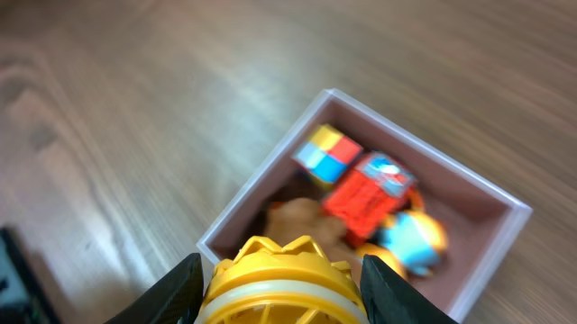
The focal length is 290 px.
1. In this image, is pixel 315,62 over 0.3 metres away from the camera?
Yep.
2. In this image, is pixel 139,19 over 0.2 metres away from the camera?
Yep.
3. In this image, is pixel 482,290 over 0.4 metres away from the camera?
Nope.
4. In this image, is pixel 481,255 over 0.5 metres away from the camera?
Nope.
